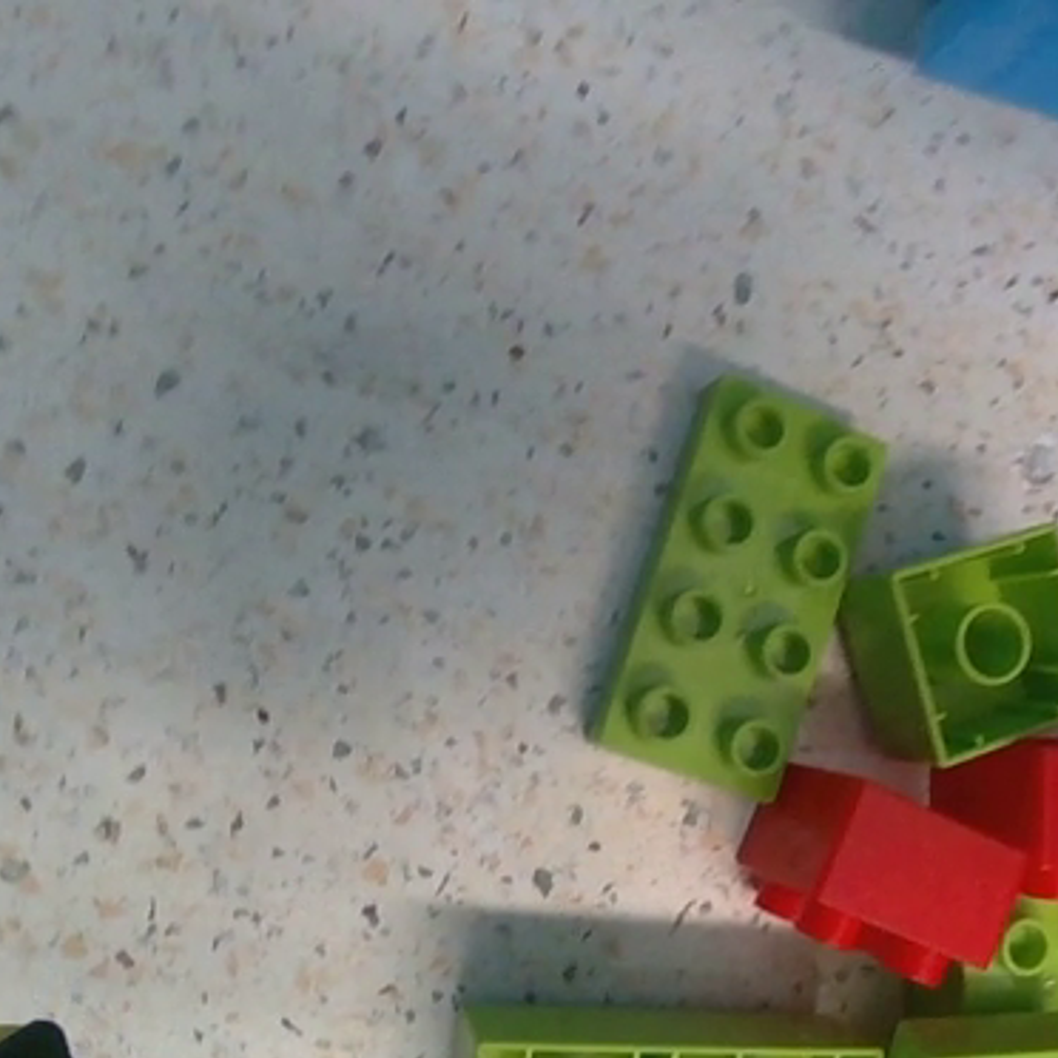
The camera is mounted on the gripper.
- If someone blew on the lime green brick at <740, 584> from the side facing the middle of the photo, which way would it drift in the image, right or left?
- Right.
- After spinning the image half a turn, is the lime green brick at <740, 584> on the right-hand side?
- No.
